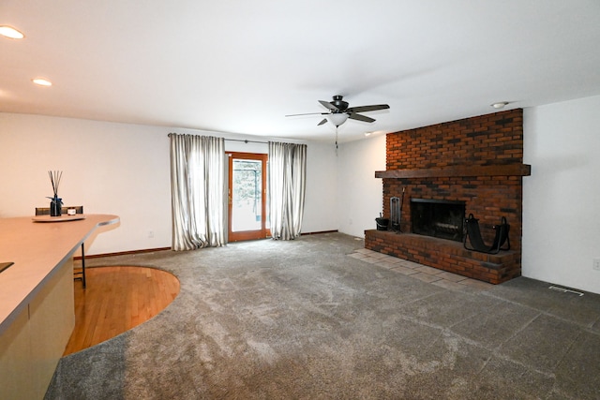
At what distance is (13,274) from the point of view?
1166mm

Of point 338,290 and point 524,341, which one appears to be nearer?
point 524,341

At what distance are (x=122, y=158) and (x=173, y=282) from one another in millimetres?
2676

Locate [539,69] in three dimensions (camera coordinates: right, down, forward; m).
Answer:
(2.28, -1.24, 2.72)

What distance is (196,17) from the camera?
6.29ft

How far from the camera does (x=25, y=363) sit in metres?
1.49

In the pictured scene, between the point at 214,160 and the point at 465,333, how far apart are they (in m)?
4.95

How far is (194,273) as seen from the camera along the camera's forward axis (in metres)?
4.16

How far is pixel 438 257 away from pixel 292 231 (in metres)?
3.27

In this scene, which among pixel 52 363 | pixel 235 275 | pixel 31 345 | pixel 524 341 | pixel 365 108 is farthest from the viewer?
pixel 235 275

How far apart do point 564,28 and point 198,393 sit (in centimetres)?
349

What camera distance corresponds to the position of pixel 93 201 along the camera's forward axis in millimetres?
4945

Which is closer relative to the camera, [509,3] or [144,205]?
[509,3]

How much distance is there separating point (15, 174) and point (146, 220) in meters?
1.97

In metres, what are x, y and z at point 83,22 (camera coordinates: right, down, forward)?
(-1.49, -1.23, 1.97)

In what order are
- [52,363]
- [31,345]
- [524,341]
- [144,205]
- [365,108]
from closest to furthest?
[31,345], [52,363], [524,341], [365,108], [144,205]

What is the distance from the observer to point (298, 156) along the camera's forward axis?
22.3 feet

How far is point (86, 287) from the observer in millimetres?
3701

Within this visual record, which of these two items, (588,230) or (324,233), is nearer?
(588,230)

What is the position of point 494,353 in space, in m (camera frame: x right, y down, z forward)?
(1.50, 1.19, 2.21)

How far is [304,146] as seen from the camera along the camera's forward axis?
22.6 feet

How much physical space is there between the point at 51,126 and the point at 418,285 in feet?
20.0

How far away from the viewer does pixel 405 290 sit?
11.5 feet
